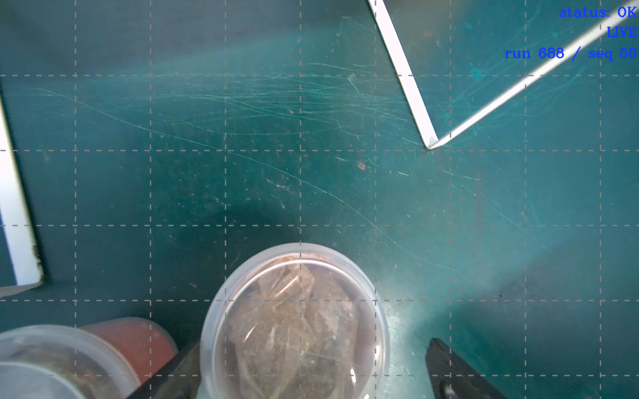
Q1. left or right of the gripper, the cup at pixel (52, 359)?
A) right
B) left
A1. B

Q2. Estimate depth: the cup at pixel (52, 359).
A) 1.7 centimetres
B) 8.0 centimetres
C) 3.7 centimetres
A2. B

